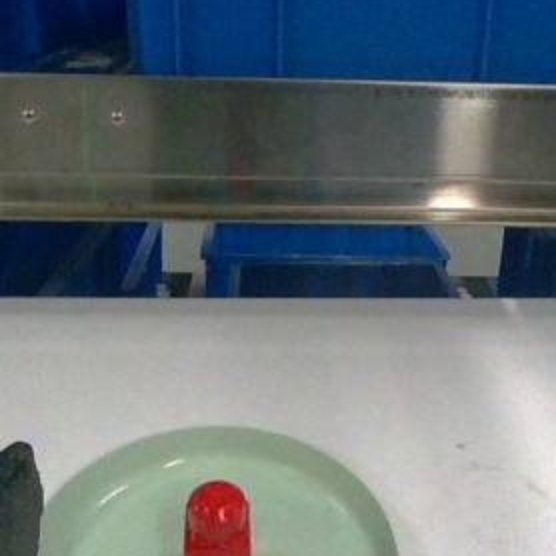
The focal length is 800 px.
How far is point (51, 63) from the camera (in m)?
0.617
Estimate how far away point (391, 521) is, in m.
0.433
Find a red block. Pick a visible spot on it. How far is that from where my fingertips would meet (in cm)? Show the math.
Where the fingertips would meet: pixel (373, 471), depth ~ 10.1 cm
Red block: pixel (219, 543), depth ~ 36.1 cm
Ahead = object depth - fingertip depth = 36.1 - 10.1 = 26.0 cm
Right of the fingertips ~ -4.7 cm
Down from the fingertips ~ 9.2 cm
Total distance = sqrt(ahead**2 + right**2 + down**2) = sqrt(26.0**2 + (-4.7)**2 + 9.2**2) = 28.0 cm
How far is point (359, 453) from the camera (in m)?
0.480
